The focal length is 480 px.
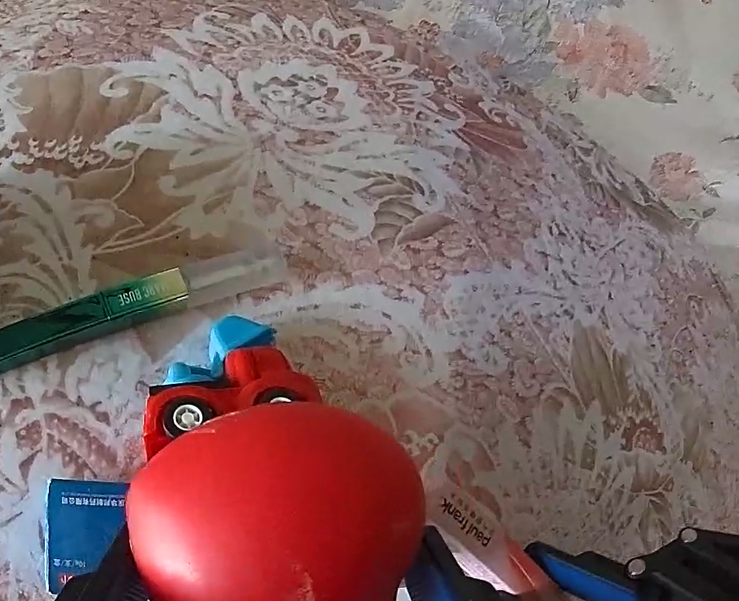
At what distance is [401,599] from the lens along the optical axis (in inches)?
5.51

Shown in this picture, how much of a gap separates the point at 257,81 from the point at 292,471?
207mm

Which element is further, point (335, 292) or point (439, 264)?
point (439, 264)

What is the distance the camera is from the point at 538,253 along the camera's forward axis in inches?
9.97

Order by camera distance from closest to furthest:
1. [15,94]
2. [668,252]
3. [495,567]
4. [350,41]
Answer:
[495,567]
[15,94]
[350,41]
[668,252]

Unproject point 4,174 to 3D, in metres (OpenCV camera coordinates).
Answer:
(-0.141, -0.061, 0.149)

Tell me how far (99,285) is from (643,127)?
0.663 meters

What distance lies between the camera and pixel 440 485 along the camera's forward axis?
0.165 m

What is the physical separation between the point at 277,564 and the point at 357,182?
0.176 m

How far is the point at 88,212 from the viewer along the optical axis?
0.517 feet

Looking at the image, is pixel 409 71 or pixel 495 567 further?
pixel 409 71

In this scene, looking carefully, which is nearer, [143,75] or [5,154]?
[5,154]

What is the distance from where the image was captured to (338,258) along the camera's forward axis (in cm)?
19.2

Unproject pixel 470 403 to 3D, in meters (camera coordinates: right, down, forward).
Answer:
(0.041, 0.040, 0.187)

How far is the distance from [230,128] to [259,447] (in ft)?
0.537

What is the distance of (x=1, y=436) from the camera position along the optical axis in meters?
0.112

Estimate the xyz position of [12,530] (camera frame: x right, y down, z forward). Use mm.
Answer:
(-107, 65, 101)

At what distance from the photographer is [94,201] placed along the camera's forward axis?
0.160m

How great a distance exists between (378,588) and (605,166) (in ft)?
1.273

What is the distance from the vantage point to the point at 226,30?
23.9 cm

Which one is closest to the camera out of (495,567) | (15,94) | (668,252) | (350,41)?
(495,567)

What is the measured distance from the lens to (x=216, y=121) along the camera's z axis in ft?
0.660

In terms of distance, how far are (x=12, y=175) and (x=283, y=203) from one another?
0.114m
